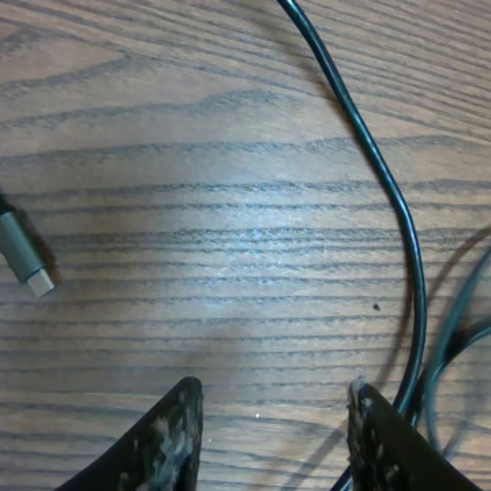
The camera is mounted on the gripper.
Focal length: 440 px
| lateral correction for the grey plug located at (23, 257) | left |
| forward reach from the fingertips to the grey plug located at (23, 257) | 2.1 inches |
